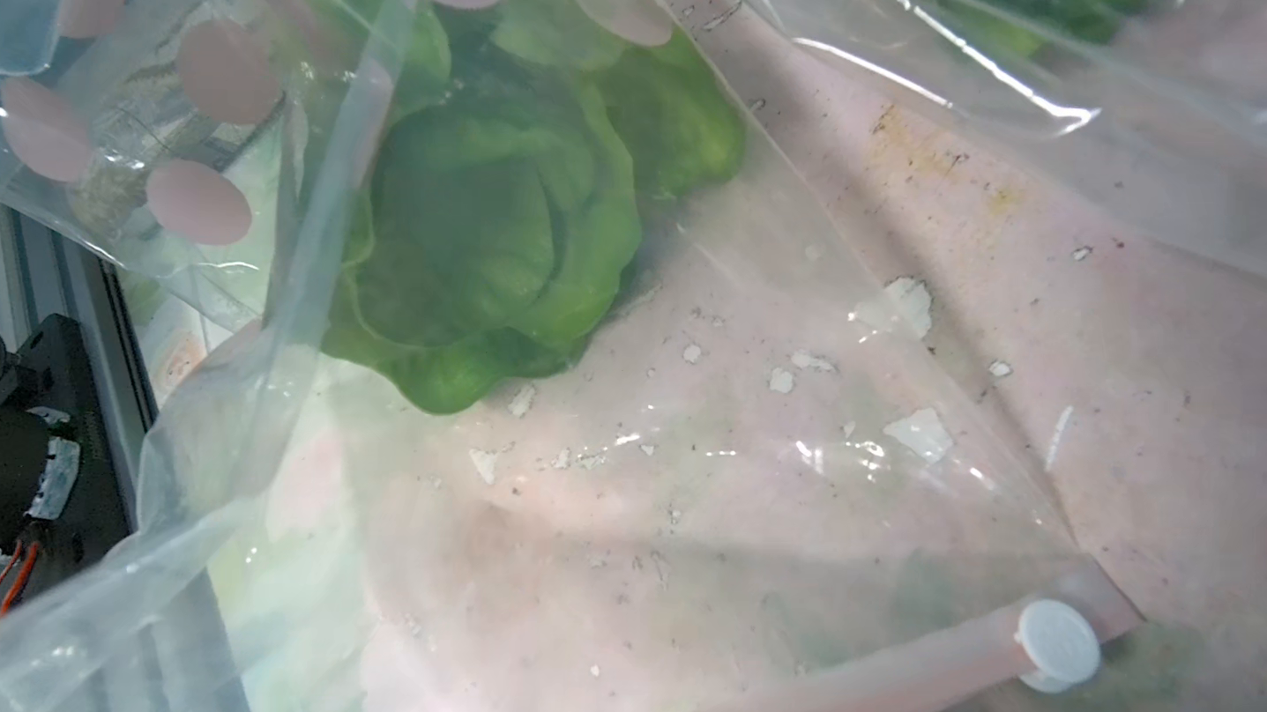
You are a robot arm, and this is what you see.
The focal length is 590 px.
What's the camera depth reading for the small white cap? Use inches. Round it. approx. 5in
